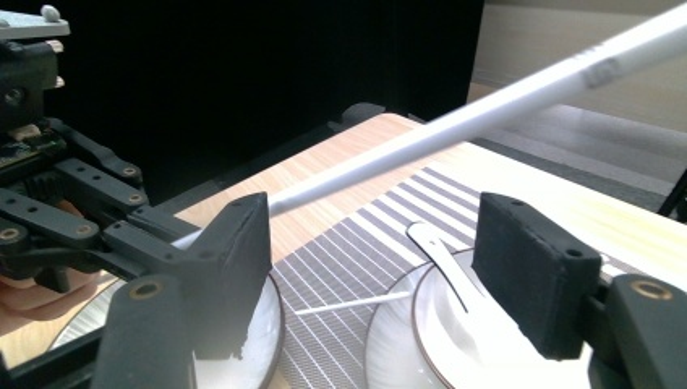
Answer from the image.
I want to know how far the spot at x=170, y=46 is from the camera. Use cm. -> Estimated at 107.7 centimeters.
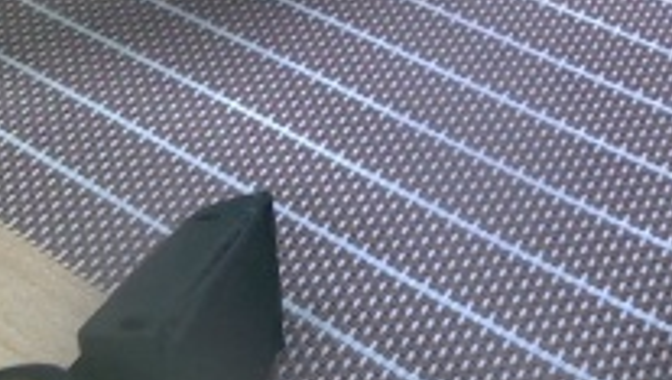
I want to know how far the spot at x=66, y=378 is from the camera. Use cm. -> Estimated at 6.7 centimeters.
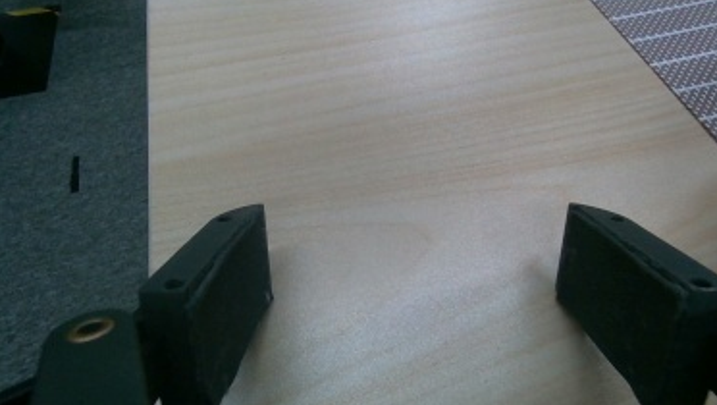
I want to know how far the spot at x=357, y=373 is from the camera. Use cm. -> Estimated at 9.5 centimeters.
